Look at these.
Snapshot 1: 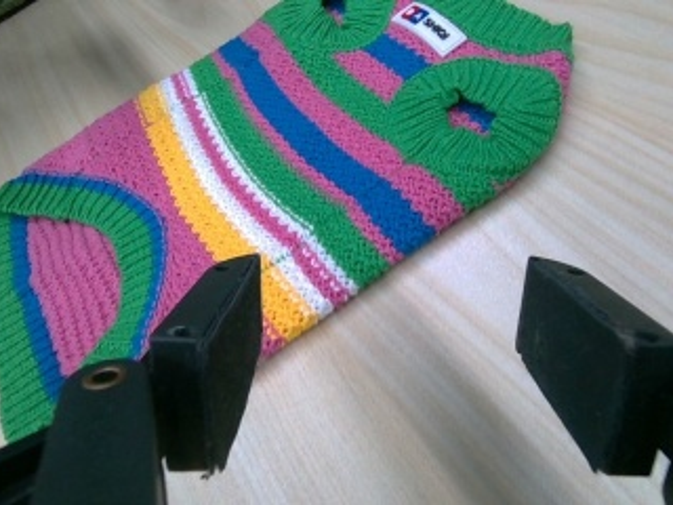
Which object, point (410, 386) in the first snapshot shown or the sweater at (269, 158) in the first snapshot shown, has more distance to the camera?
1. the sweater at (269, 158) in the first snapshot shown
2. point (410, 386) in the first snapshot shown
1
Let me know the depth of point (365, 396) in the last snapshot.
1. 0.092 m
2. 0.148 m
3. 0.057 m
2
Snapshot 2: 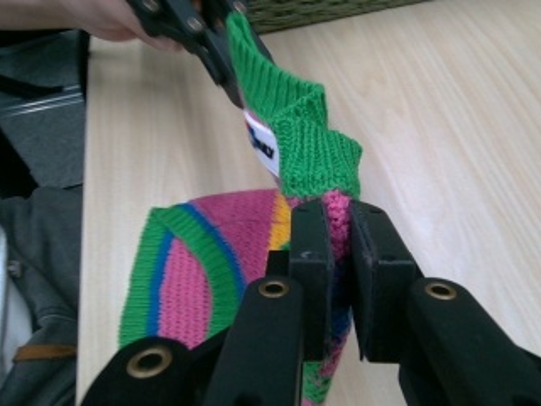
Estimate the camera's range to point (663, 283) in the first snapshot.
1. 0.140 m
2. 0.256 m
1
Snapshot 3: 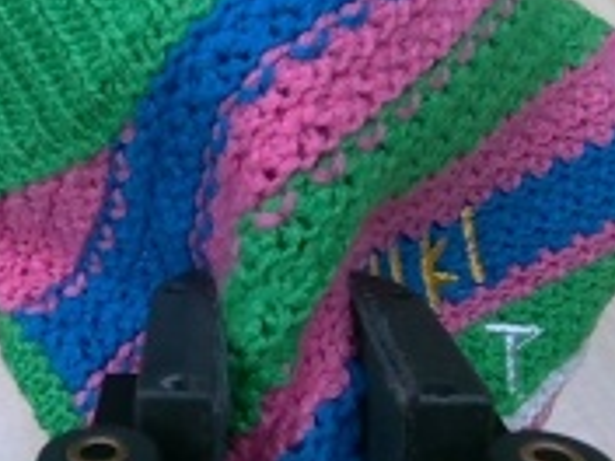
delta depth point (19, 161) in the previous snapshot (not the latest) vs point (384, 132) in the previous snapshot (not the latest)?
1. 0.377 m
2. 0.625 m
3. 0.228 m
3
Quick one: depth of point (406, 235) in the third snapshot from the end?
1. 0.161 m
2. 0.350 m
1
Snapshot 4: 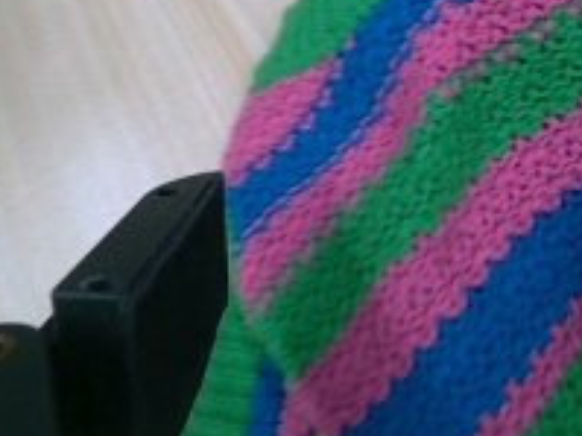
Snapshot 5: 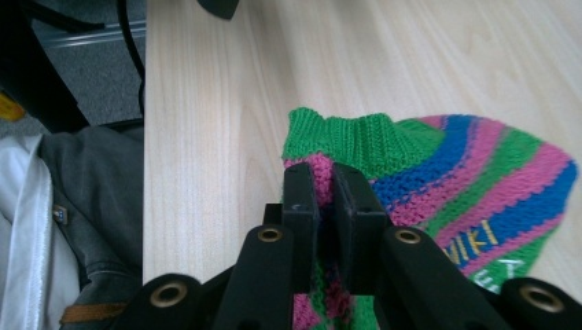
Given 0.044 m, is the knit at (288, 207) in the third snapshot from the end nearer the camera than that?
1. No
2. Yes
1
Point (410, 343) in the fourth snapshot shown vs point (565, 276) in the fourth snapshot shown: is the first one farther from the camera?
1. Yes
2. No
1
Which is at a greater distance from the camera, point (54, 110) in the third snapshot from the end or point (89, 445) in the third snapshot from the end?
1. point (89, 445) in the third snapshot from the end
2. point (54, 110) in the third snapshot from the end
2
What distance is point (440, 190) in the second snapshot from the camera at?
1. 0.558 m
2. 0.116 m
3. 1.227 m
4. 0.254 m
4
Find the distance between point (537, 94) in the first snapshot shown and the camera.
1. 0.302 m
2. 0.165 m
2
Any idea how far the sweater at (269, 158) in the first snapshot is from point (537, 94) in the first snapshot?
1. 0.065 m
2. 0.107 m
2
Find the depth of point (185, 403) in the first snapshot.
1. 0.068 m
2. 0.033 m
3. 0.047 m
1
